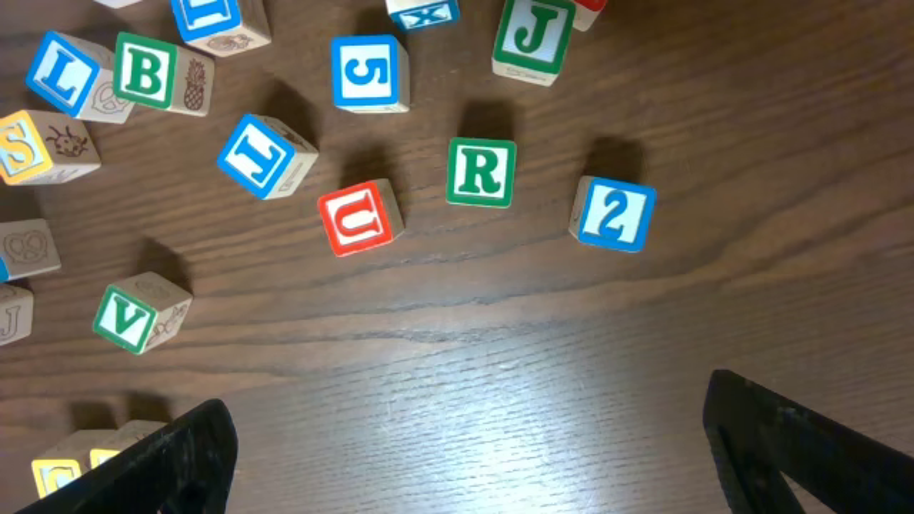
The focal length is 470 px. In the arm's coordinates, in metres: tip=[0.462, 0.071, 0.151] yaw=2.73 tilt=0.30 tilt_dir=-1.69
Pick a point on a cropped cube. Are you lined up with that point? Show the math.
Cropped cube: at (72, 73)
Spot straight below the gripper: (480, 279)
Error right in the picture ≈ -0.194 m
Error up in the picture ≈ 0.102 m
Picture right, in the arm's axes = (cos(yaw), sin(yaw)) = (cos(2.73), sin(2.73)) = (-0.916, 0.400)
Picture up, in the arm's axes = (-sin(yaw), cos(yaw)) = (-0.400, -0.916)
Move = error right * picture right + error up * picture up = -0.194 * (-0.916, 0.400) + 0.102 * (-0.400, -0.916) = (0.137, -0.171) m
Goal = tip + move = (0.462, 0.071) + (0.137, -0.171) = (0.599, -0.100) m
Distance to move = sqrt(0.137^2 + (-0.171)^2) = 0.219 m
Lined up (within 0.02 m)? 0.219 >= 0.02, so no
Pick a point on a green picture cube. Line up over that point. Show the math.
Green picture cube: at (483, 157)
Spot straight below the gripper: (480, 279)
Error right in the picture ≈ 0.001 m
Error up in the picture ≈ 0.062 m
Picture right, in the arm's axes = (cos(yaw), sin(yaw)) = (cos(2.73), sin(2.73)) = (-0.916, 0.400)
Picture up, in the arm's axes = (-sin(yaw), cos(yaw)) = (-0.400, -0.916)
Move = error right * picture right + error up * picture up = 0.001 * (-0.916, 0.400) + 0.062 * (-0.400, -0.916) = (-0.026, -0.056) m
Goal = tip + move = (0.462, 0.071) + (-0.026, -0.056) = (0.436, 0.015) m
Distance to move = sqrt((-0.026)^2 + (-0.056)^2) = 0.062 m
Lined up before moving (within 0.02 m)? 0.062 >= 0.02, so no
